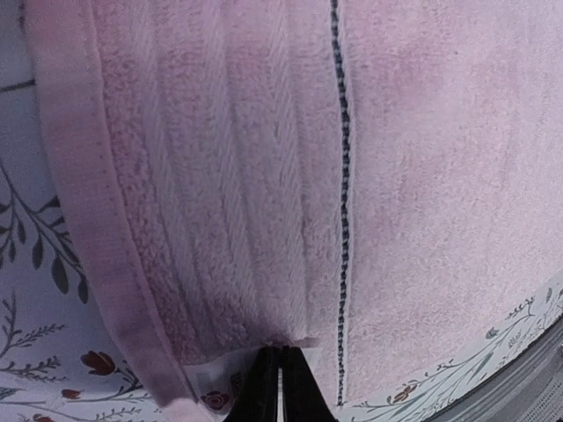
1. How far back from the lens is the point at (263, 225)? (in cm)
~7.7 centimetres
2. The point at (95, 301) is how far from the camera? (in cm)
~6.9 centimetres
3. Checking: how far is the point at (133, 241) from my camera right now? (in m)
~0.068 metres
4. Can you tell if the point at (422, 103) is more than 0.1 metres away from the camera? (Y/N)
N
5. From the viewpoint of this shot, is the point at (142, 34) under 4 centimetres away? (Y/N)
N
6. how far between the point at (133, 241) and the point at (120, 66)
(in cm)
~4.1 centimetres
